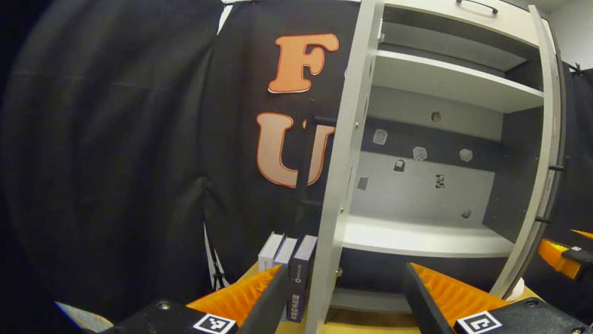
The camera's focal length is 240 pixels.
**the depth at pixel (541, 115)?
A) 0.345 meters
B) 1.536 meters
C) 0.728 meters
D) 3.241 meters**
A)

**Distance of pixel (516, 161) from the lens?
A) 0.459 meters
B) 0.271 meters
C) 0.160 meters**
A)

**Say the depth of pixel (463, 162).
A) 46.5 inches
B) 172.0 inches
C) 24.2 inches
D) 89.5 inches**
C)

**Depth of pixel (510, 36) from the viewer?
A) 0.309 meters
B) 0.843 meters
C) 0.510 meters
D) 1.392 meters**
A)

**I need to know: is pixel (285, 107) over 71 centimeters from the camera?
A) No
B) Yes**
B)

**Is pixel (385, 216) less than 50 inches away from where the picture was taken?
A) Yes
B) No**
A)

